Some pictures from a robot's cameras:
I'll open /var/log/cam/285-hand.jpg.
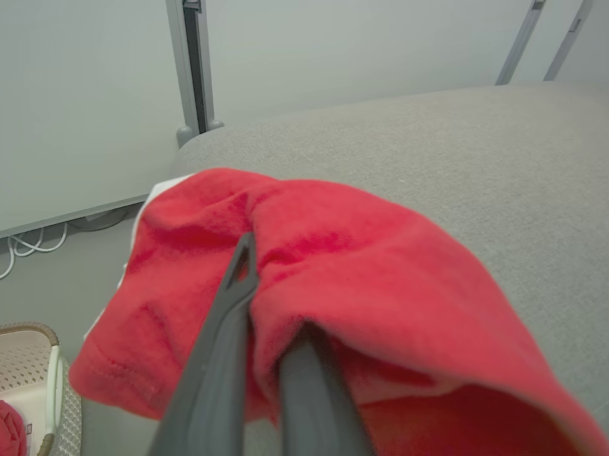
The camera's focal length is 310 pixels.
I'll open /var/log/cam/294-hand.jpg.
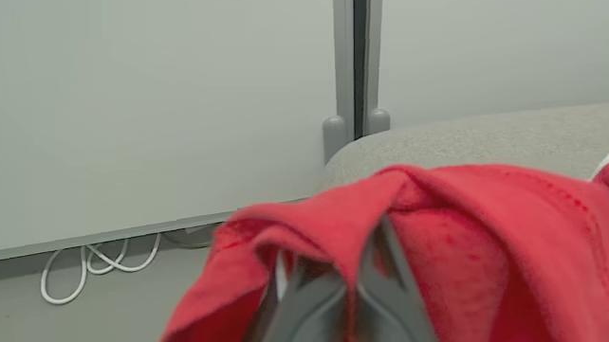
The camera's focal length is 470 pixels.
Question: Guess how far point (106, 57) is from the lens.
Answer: Point (106, 57) sits about 671 millimetres away.

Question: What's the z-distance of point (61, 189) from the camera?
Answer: Its depth is about 768 millimetres.

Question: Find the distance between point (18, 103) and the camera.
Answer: About 685 millimetres.

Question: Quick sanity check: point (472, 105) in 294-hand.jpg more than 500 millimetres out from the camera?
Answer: Yes

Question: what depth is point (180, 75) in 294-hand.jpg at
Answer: It's roughly 702 millimetres from the lens.

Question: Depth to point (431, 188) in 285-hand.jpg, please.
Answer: About 355 millimetres from the camera.

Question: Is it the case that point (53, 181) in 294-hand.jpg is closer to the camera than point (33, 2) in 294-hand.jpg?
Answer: No

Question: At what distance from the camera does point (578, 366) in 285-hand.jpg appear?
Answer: Around 231 millimetres.

